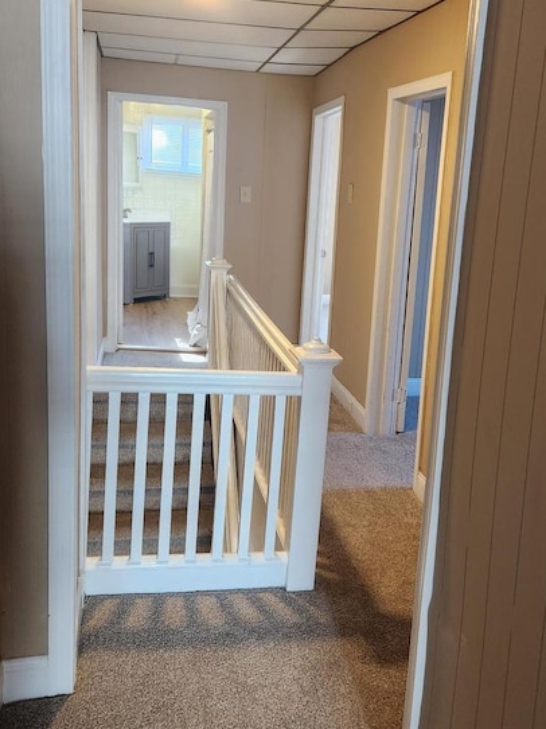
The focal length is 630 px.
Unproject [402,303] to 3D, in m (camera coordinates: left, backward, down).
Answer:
(-0.75, -3.60, -0.36)

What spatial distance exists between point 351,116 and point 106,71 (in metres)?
2.02

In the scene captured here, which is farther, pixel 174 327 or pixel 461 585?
pixel 174 327

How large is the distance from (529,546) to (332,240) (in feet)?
12.2

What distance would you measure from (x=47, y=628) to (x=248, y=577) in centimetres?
75

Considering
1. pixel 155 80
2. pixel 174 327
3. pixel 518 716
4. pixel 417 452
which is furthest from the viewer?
pixel 174 327

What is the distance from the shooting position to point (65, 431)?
1.72 meters

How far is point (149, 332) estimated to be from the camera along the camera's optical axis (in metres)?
5.89

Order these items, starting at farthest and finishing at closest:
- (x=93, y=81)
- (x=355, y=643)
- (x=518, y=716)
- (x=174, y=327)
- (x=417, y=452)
1. (x=174, y=327)
2. (x=93, y=81)
3. (x=417, y=452)
4. (x=355, y=643)
5. (x=518, y=716)

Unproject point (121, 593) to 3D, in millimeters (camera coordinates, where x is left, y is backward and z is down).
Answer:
(524, -2319, 790)

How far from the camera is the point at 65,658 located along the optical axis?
186 cm

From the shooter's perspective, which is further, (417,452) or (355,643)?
(417,452)

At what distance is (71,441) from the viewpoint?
5.68 ft

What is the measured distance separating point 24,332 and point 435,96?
2.36 meters

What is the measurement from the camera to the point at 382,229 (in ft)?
11.6

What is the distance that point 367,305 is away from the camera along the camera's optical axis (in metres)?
3.82

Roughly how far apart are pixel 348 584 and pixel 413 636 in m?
0.97

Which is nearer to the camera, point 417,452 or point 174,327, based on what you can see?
point 417,452

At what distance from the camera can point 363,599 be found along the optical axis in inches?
92.1

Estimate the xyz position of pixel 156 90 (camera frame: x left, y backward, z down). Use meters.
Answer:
(0.91, -4.83, -2.15)

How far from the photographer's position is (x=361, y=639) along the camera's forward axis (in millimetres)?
2143

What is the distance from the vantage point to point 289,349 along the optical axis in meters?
2.41

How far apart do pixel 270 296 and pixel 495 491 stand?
4.25 meters
